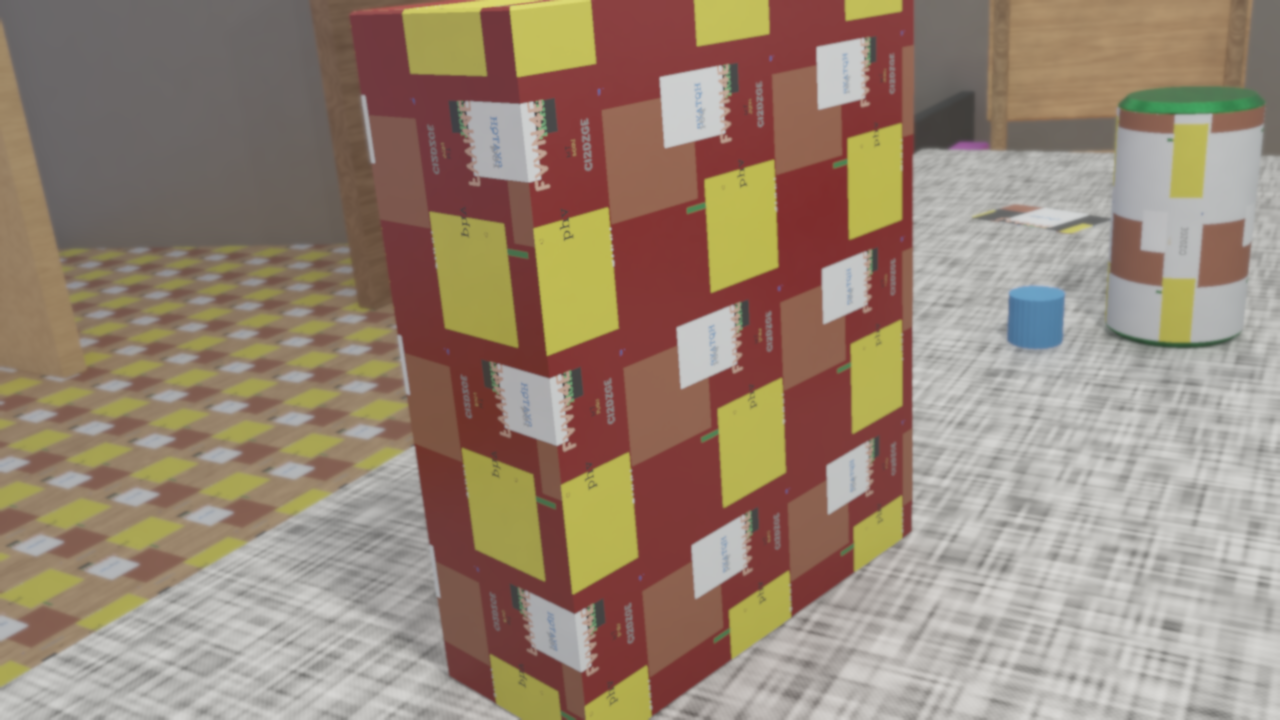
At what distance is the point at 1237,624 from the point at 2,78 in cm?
282.3

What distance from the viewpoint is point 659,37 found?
295 mm

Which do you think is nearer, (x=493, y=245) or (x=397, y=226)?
(x=493, y=245)

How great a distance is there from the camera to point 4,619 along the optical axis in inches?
68.97

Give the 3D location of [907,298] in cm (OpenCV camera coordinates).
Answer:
(9.1, -2.1, 40.2)

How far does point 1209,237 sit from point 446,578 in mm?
415

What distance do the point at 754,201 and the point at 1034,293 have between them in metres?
0.327

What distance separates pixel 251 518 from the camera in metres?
2.013

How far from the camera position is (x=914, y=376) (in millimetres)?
584

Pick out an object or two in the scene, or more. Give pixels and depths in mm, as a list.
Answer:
- cap [1036,317]: 602 mm

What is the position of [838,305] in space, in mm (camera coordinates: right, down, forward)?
(63, -17, 373)

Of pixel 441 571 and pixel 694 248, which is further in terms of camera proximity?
pixel 441 571

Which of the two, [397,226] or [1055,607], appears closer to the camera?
[397,226]

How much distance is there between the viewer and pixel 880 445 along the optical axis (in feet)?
1.336

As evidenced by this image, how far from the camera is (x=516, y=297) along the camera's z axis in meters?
0.289

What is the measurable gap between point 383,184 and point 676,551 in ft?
0.427

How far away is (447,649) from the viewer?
365 mm

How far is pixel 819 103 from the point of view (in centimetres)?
34.7
